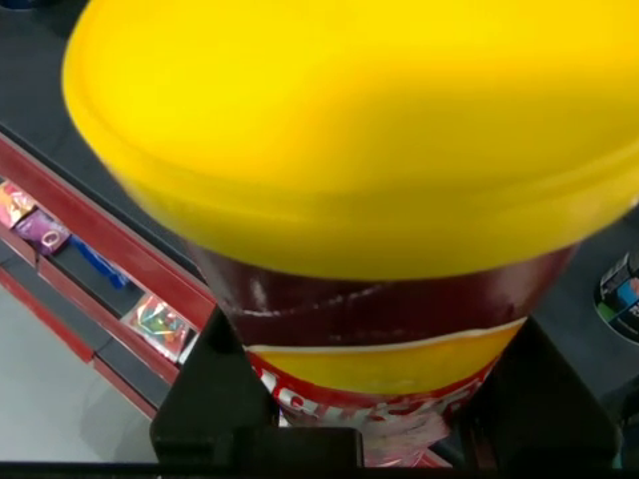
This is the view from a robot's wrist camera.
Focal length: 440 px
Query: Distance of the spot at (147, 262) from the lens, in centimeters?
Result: 35.9 centimeters.
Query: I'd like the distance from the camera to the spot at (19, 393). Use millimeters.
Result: 1088 millimeters.
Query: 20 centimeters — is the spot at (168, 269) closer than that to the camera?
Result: No.
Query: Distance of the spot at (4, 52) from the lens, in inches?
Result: 20.3 inches.
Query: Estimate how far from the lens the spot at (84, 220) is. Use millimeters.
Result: 387 millimeters.
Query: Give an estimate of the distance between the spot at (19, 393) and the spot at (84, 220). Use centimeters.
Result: 96.2 centimeters.
